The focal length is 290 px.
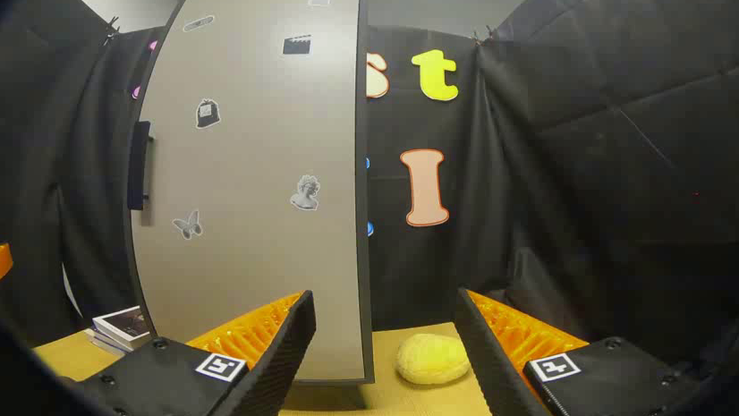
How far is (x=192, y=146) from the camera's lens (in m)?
0.39

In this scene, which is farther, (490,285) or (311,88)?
(490,285)

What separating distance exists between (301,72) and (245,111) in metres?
0.12

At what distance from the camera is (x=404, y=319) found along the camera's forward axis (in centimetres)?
106.1

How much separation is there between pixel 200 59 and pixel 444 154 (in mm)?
978

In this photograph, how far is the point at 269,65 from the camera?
1.344 feet

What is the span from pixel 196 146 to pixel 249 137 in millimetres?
92

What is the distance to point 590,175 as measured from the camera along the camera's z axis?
672 millimetres

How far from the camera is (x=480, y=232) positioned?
3.751 feet

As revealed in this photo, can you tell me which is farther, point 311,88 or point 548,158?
point 548,158

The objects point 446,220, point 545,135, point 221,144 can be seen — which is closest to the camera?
point 221,144

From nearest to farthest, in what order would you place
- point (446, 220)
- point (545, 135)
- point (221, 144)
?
1. point (221, 144)
2. point (545, 135)
3. point (446, 220)

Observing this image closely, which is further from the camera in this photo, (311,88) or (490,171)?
(490,171)

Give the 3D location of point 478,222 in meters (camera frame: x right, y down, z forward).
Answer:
(0.456, 0.077, 1.151)

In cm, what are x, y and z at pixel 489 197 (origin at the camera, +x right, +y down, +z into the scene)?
(51.2, -4.3, 114.9)

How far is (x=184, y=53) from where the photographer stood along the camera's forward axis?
0.38 m

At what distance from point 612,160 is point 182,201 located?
0.99m

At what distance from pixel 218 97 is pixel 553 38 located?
42.18 inches

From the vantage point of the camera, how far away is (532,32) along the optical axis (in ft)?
2.62

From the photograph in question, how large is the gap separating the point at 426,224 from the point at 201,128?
2.906ft

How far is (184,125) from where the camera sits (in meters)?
0.38

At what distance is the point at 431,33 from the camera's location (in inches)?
47.55

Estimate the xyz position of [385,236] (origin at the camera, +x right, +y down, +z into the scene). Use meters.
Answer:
(0.056, 0.119, 1.041)
